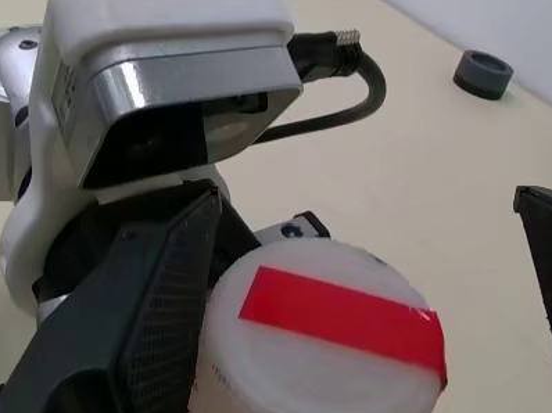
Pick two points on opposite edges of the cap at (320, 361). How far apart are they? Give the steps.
Real size ≈ 4.4 cm
Edges: (199, 361), (443, 361)
Size in pixels = 443 − 199 = 244 px
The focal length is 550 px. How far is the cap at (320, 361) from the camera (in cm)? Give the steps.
Distance from the camera = focal length × real size / size in pixels = 550 × 4.4 / 244 = 9.9 cm
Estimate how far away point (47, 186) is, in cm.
14.0
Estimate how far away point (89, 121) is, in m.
0.105
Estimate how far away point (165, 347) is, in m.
0.072
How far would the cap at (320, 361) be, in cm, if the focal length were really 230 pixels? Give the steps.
Distance from the camera = focal length × real size / size in pixels = 230 × 4.4 / 244 = 4.1 cm
